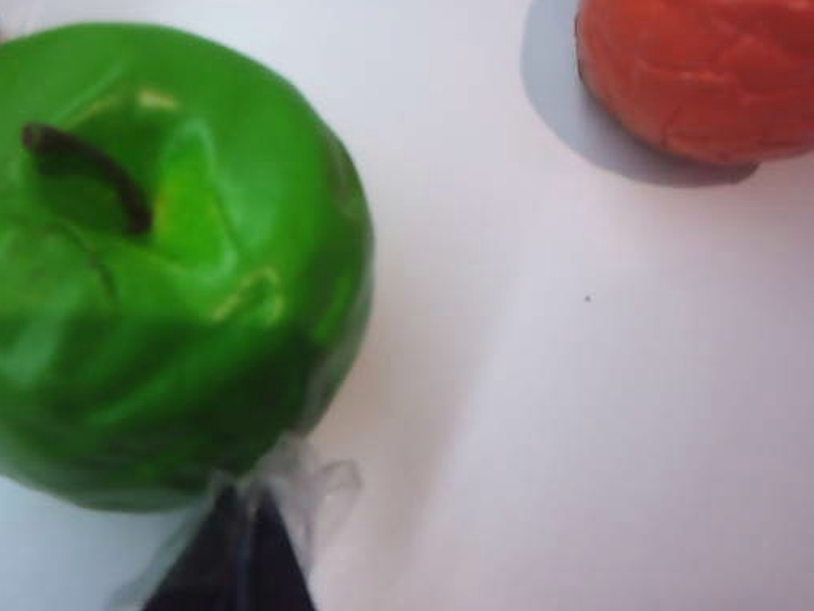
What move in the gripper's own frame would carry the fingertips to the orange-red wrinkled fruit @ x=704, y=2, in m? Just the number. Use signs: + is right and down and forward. 0.086, -0.048, 0.085
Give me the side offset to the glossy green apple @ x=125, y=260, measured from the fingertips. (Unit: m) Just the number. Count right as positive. -0.016
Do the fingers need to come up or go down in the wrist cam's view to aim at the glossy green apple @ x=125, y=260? up
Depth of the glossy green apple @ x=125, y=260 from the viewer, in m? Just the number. 0.097
